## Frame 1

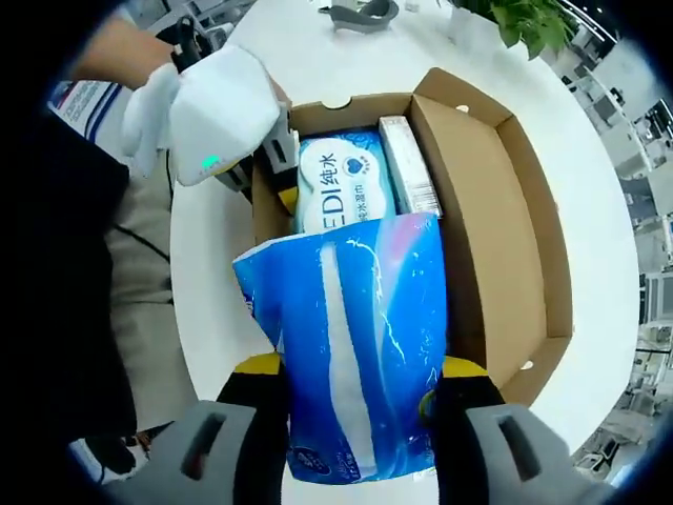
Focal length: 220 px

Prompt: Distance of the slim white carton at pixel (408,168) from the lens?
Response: 18.3 cm

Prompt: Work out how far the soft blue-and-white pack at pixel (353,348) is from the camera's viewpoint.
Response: 7.4 cm

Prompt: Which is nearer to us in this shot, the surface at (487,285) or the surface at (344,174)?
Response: The surface at (487,285)

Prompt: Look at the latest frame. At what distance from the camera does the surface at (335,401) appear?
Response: 7.0 cm

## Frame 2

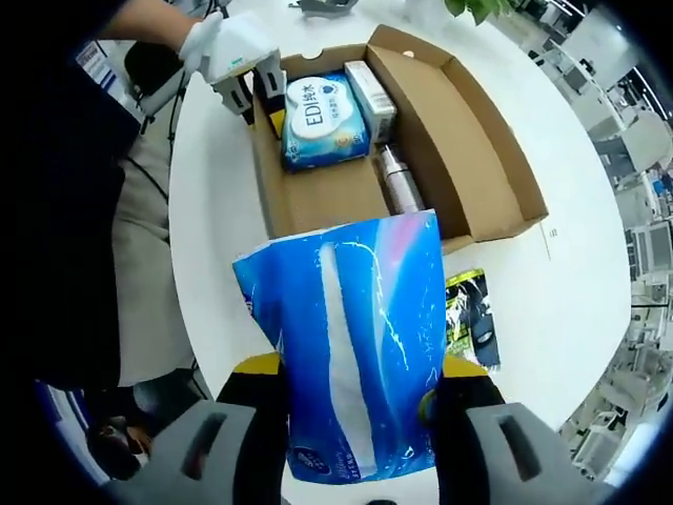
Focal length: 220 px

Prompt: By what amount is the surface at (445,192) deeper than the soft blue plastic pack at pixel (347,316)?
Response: 11.1 cm

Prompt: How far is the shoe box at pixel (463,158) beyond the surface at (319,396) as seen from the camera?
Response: 12.2 cm

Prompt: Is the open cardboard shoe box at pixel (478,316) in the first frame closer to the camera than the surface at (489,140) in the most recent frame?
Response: Yep

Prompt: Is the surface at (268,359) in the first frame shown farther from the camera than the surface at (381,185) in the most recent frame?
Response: Nope

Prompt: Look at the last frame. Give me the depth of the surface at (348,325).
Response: 7.5 cm

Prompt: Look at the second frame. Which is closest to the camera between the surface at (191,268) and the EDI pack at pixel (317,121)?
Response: The EDI pack at pixel (317,121)

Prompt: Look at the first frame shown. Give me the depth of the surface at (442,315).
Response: 8.3 cm

